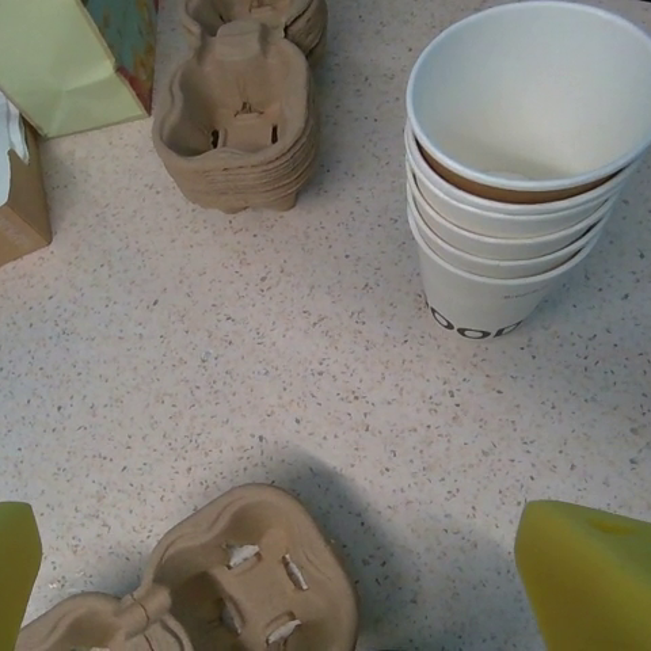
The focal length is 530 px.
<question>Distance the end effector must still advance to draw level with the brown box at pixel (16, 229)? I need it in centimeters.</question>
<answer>~34.9 centimeters</answer>
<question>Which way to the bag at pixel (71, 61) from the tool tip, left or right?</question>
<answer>left</answer>
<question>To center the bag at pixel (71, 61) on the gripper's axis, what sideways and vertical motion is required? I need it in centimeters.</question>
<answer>16.3 centimeters left and 7.9 centimeters up</answer>
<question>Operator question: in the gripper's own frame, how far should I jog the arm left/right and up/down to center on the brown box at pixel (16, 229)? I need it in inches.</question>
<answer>8.1 inches left and 1.7 inches down</answer>
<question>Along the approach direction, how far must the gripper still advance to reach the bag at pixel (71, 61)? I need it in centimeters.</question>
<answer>~41.0 centimeters</answer>
